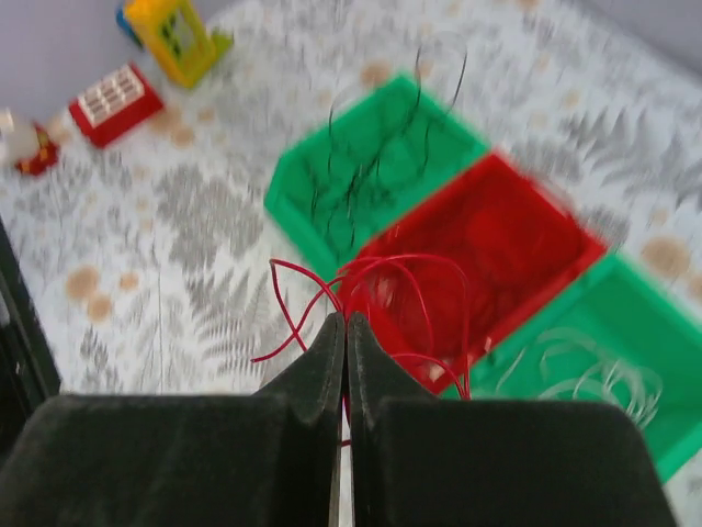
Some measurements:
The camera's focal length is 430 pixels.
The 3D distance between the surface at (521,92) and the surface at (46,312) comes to 56.2 cm.
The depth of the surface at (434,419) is 3.2 cm.
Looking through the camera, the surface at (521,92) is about 46.9 cm away.
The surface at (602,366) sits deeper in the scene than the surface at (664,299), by 5.9 cm.
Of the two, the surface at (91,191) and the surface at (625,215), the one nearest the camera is the surface at (625,215).
